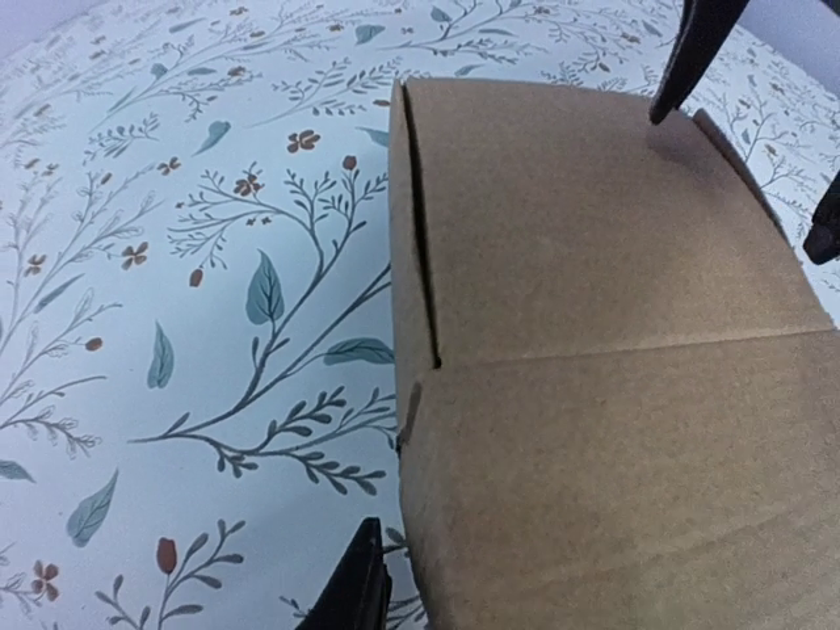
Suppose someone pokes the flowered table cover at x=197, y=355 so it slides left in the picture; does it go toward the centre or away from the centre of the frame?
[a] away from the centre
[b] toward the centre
[a]
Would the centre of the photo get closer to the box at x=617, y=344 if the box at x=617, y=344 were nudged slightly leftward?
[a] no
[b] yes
[b]
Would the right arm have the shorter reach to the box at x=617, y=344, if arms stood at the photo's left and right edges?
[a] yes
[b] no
[a]
